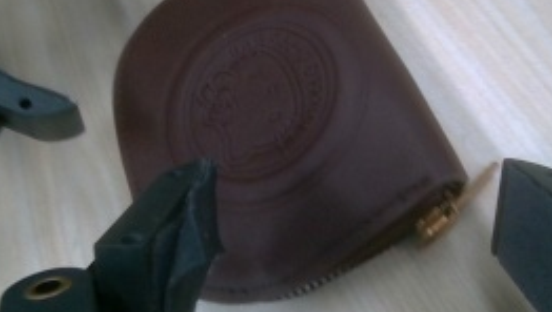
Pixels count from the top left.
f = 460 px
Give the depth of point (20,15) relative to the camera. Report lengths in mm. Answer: 228 mm
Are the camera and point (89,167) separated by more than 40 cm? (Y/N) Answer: N
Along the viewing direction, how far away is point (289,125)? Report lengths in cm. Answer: 12.0 cm
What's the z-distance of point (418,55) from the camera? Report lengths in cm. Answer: 14.3 cm
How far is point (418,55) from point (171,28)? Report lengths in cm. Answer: 7.9 cm
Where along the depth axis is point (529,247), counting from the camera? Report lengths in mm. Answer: 82 mm
